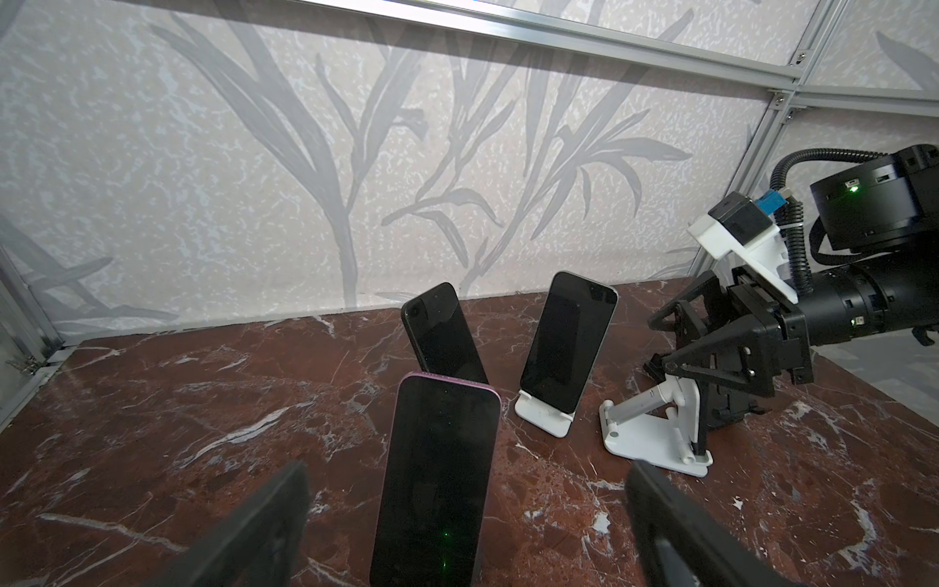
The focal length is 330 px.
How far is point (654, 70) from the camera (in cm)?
54.7
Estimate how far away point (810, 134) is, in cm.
61.5
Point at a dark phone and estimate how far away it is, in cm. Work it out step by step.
Pixel: (582, 300)
Endpoints: (545, 402), (588, 279)
Size in the image = √((588 - 545)² + (402 - 279)²) = 130 px
Real size ≈ 14.4 cm
Depth = focal length · real size / size in the image = 330 · 14.4 / 130 = 36.6 cm
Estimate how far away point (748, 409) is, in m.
0.412
